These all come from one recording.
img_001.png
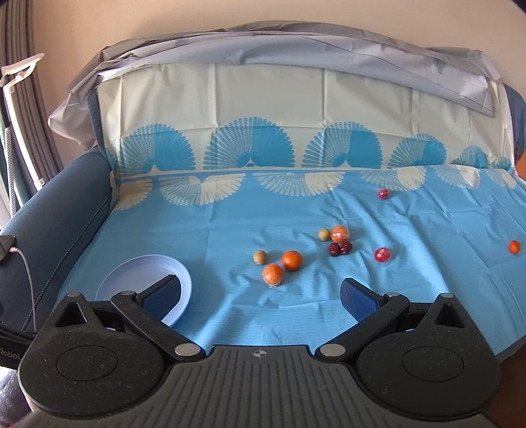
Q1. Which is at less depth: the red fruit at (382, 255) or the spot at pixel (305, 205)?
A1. the red fruit at (382, 255)

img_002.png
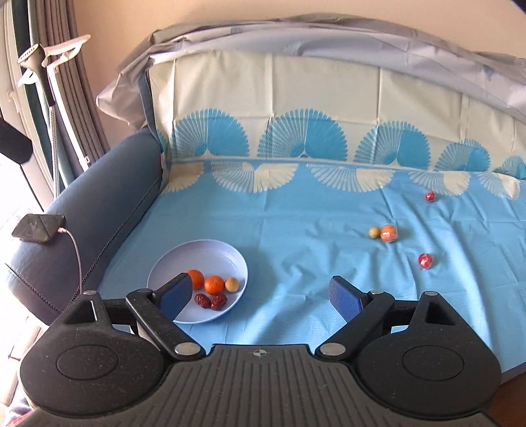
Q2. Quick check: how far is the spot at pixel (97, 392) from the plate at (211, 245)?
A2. 0.473 metres

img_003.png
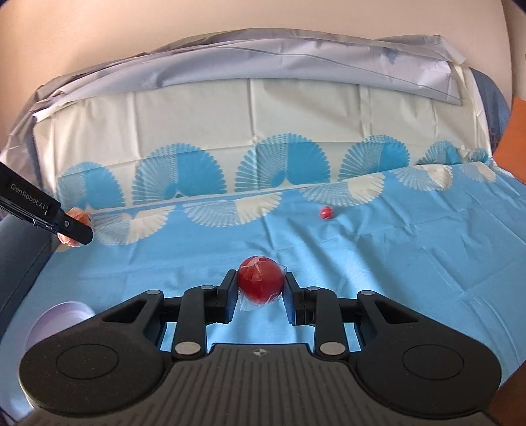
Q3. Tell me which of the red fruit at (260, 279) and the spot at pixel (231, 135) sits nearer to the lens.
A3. the red fruit at (260, 279)

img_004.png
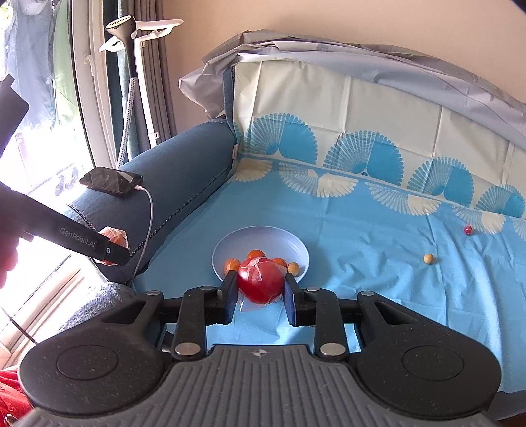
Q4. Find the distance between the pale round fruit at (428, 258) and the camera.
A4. 0.476 metres

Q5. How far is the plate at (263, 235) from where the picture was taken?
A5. 0.562 metres

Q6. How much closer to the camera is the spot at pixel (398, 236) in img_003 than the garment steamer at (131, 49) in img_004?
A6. 0.187 metres

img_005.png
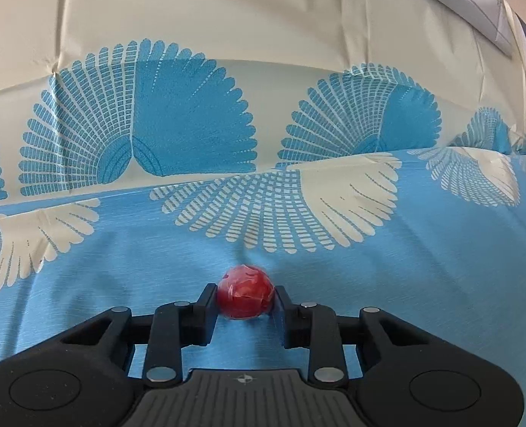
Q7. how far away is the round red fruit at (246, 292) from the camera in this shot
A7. 0.126 metres

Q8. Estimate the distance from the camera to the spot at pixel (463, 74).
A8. 0.342 metres

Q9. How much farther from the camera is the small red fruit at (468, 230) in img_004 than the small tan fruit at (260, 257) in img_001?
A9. 0.070 metres

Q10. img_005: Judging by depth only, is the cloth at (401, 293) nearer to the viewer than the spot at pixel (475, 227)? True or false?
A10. true

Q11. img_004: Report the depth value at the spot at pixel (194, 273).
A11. 0.474 metres

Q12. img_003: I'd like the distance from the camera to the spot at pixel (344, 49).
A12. 0.546 metres

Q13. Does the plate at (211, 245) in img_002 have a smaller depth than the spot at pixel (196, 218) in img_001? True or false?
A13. true

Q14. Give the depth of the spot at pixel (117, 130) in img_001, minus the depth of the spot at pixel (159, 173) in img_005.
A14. 0.364 metres

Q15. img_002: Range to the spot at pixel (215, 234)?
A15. 0.553 metres

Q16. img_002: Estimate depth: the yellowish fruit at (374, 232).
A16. 0.490 metres

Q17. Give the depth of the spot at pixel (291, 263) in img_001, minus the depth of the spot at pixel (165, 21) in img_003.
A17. -0.114 metres

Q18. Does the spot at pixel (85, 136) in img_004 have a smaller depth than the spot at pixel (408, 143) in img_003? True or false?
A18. false

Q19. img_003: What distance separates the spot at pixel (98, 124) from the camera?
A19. 0.543 metres

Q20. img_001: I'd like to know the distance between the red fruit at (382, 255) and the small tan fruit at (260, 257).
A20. 0.236 metres

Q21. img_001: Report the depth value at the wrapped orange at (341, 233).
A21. 0.482 metres

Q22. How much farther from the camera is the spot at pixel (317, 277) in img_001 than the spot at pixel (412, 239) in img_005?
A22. 0.210 metres

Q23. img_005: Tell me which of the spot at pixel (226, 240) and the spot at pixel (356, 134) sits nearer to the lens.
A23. the spot at pixel (226, 240)

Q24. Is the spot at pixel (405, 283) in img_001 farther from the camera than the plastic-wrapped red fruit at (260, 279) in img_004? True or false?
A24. true

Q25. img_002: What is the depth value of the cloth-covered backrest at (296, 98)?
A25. 0.640 metres

